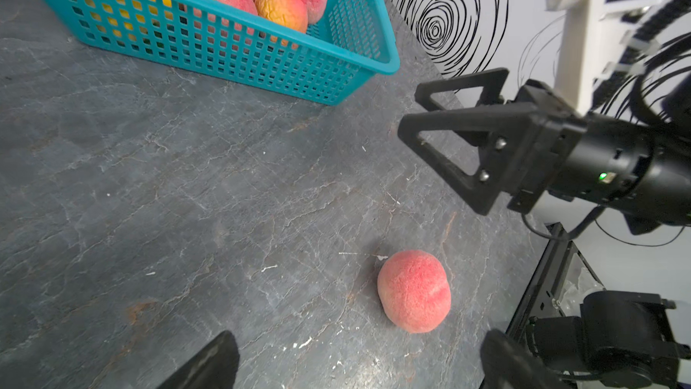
how far till the fingertips are even with the pink-red peach at column 413, row 286
(A) 4.8 inches
(B) 7.5 inches
(C) 3.1 inches
(A) 4.8 inches
sideways move needed to align with the pink-red peach at column 413, row 286?
(A) right by 2.1 inches
(B) left by 2.1 inches
(A) right by 2.1 inches
What direction, left or right, puts the gripper in line with the turquoise basket at column 124, row 11?
(A) right
(B) left
(B) left
Looking down the gripper's axis, how far ahead of the tips is the turquoise basket at column 124, row 11?
(A) 15.4 inches
(B) 2.0 inches
(C) 7.9 inches
(D) 4.0 inches
(C) 7.9 inches
Looking down the gripper's axis, how far ahead of the tips is the pink peach at column 280, row 0?
(A) 6.5 inches
(B) 12.6 inches
(B) 12.6 inches
Give the lateral move that would center the gripper on the pink peach at column 280, row 0.
(A) right by 3.8 inches
(B) left by 3.8 inches
(B) left by 3.8 inches
